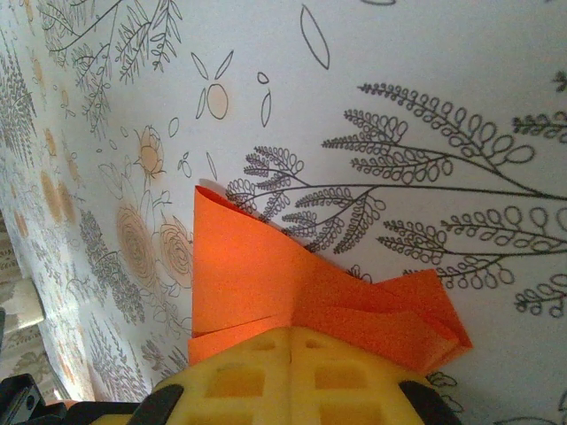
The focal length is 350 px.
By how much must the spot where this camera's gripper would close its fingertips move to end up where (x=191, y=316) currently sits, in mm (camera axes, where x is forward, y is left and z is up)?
(44, 39, -6)

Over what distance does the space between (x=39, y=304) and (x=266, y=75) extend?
52.0cm

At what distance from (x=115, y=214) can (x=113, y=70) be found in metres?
0.069

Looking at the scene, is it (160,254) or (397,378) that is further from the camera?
(160,254)

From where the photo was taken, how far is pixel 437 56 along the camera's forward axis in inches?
2.06

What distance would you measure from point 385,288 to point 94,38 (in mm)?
143

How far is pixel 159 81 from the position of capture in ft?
0.358

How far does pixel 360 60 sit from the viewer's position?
0.200 ft

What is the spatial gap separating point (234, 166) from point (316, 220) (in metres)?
0.030

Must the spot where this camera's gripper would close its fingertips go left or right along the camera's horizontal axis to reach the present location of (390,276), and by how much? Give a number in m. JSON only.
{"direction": "right", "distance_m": 0.019}

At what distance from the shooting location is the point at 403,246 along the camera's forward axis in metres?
0.065

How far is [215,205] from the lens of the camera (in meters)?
0.100

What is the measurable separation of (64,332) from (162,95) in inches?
15.30

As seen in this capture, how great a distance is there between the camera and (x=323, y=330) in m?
0.082

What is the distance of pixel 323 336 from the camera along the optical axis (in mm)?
82

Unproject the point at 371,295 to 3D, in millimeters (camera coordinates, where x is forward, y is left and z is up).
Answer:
(71, -18, -17)

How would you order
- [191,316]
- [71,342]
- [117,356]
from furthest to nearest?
1. [71,342]
2. [117,356]
3. [191,316]

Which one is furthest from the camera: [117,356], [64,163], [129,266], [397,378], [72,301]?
[72,301]

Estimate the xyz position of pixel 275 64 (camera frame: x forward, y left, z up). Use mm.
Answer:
(75, 2, 32)

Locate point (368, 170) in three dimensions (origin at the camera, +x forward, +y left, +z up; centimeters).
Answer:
(6.5, -1.6, 0.8)

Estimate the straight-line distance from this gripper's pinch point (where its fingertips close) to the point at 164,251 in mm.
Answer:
72

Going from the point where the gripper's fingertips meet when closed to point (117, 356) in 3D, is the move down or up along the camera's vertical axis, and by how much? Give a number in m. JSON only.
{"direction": "down", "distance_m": 0.065}

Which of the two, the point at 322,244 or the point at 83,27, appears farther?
the point at 83,27

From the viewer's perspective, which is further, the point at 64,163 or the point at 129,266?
the point at 64,163

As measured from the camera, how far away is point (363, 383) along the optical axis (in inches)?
2.65

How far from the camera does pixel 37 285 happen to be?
1.447 feet

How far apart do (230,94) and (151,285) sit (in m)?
0.107
